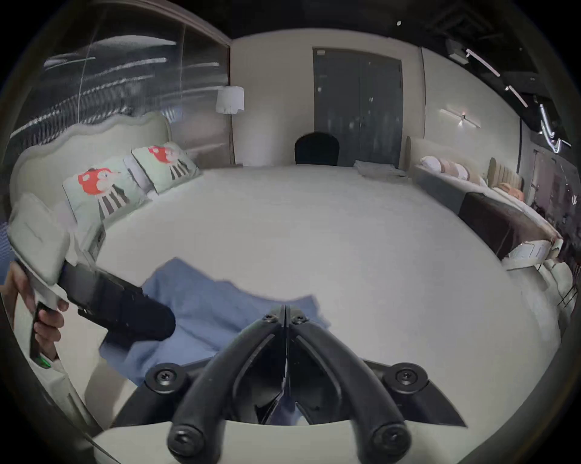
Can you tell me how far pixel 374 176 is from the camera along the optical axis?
0.864 meters

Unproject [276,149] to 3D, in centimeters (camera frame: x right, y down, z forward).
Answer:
(-22.4, -133.5, 252.4)

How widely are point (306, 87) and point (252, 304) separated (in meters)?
2.911

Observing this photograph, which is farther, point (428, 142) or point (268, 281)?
point (428, 142)

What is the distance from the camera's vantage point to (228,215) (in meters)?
0.487

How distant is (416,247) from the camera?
329 mm

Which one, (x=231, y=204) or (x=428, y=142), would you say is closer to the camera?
(x=231, y=204)

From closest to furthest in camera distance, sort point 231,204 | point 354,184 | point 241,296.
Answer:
point 241,296 < point 231,204 < point 354,184

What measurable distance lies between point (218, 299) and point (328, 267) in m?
0.188

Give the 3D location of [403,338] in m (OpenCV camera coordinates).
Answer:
(0.146, 0.137, 0.163)

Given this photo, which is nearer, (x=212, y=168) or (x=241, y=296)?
(x=241, y=296)

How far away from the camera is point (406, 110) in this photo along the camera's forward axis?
185.9cm

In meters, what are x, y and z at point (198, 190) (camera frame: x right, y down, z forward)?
(-0.455, -0.213, 0.761)

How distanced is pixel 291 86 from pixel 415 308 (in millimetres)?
2958

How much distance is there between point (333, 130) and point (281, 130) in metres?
0.801

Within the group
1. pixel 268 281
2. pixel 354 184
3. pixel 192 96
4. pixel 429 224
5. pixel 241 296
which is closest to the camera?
pixel 241 296

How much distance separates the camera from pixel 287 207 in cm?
51.7

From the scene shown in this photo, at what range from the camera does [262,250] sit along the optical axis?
1.108ft

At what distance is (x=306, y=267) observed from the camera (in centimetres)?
29.4

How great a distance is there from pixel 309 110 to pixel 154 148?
222.5 centimetres

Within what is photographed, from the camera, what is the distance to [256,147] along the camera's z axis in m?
2.533

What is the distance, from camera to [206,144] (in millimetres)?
1897

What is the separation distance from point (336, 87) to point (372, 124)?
0.801 m
